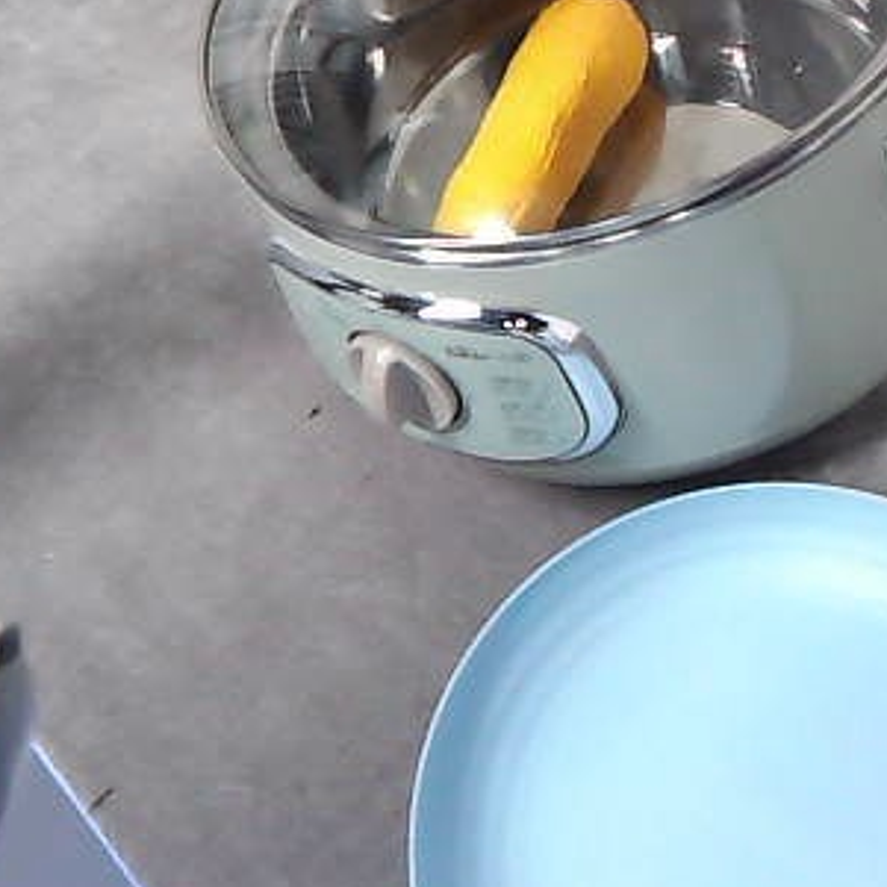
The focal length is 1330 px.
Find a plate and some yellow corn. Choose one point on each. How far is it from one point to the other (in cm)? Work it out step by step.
Plate: pixel (696, 835), depth ≈ 37.6 cm
Yellow corn: pixel (579, 69), depth ≈ 45.3 cm
Difference across the image ≈ 23.8 cm
Depth difference = 45.3 − 37.6 = 7.7 cm
Straight-line distance = √(difference across the image² + depth difference²) = √(23.8² + 7.7²) = 25.0 cm
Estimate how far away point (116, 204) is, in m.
0.620
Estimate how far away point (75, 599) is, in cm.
49.8
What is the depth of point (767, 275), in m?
0.356
